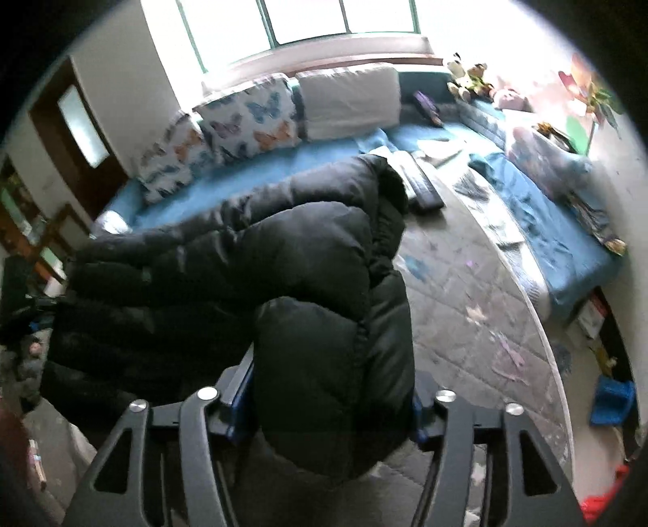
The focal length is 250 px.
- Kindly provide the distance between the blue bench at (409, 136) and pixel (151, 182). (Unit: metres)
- about 1.77 m
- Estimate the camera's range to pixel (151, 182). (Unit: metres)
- about 1.39 m
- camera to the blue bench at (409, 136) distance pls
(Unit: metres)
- about 1.17 m
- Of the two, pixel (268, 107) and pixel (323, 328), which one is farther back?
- pixel (268, 107)
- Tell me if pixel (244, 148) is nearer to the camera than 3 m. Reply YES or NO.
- YES
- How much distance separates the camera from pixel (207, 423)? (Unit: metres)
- about 0.06 m
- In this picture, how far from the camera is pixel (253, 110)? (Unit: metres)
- about 1.27 m
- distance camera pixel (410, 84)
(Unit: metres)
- about 1.18 m
